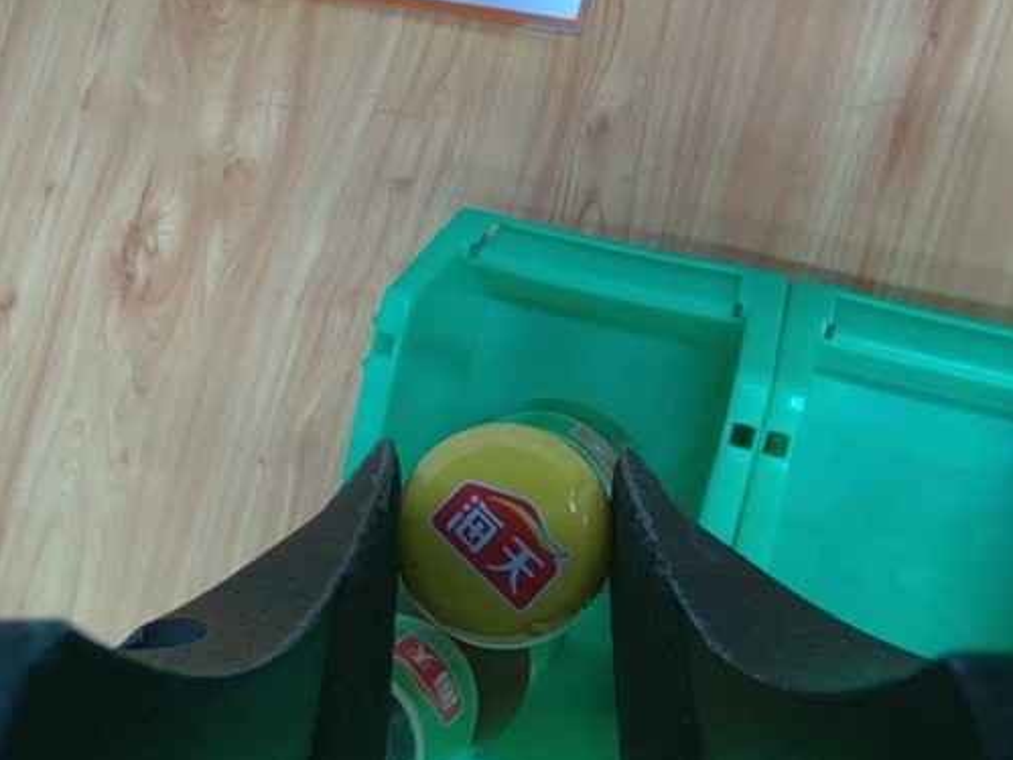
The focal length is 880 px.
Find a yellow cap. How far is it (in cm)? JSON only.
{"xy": [506, 511], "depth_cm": 12.7}
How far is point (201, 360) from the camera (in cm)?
37.6
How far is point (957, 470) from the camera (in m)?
0.311
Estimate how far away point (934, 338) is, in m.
0.281
